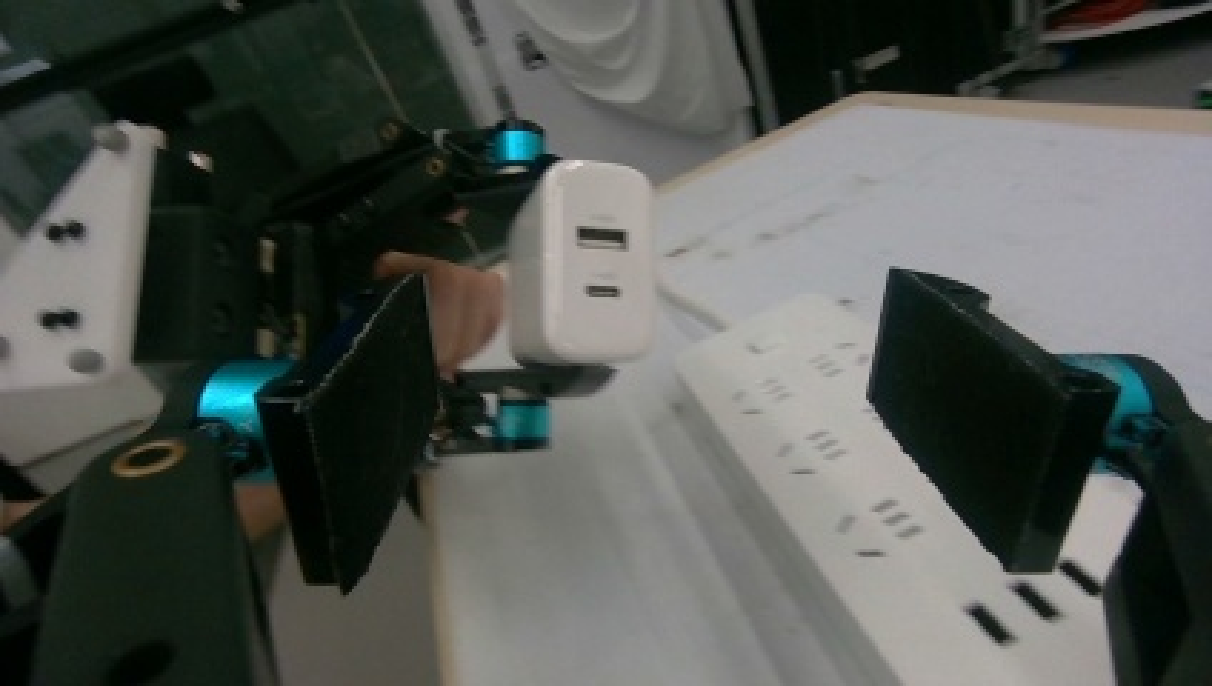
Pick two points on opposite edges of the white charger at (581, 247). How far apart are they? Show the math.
Real size: about 4.8 cm
Edges: (581, 161), (581, 364)
Size in pixels = 364 - 161 = 203 px
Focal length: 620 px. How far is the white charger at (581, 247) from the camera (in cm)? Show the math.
Depth = focal length * real size / size in pixels = 620 * 4.8 / 203 = 14.7 cm
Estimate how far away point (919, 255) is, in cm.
37.3
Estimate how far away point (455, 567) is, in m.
0.292
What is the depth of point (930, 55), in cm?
157.4
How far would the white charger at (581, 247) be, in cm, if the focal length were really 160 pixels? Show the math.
Depth = focal length * real size / size in pixels = 160 * 4.8 / 203 = 3.8 cm
